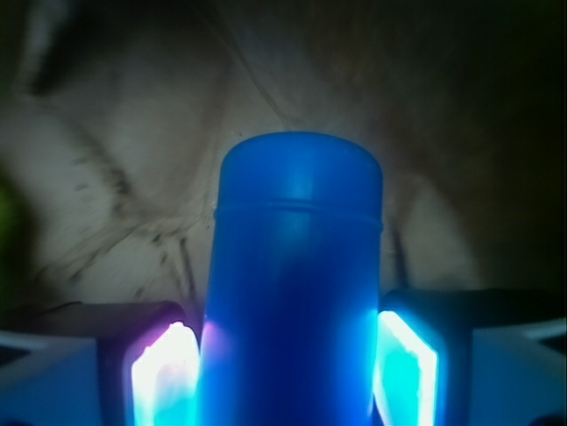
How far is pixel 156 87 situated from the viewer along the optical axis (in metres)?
0.094

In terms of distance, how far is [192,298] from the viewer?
0.092 m

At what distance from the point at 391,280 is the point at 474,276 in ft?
0.110

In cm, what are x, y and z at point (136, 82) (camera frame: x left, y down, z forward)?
(4.4, -4.4, 9.4)

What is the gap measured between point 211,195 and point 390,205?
2.46 inches

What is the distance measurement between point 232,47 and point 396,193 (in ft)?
0.249

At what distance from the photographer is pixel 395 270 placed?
0.103m

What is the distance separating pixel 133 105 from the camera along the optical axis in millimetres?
94

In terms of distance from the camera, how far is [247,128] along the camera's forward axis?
9.9cm

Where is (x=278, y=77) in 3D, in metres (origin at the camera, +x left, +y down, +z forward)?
(-0.003, -0.048, 0.100)

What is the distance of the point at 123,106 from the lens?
94 millimetres

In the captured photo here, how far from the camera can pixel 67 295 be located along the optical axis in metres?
0.085

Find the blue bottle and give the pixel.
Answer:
(297, 285)

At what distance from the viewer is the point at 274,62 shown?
0.326 feet
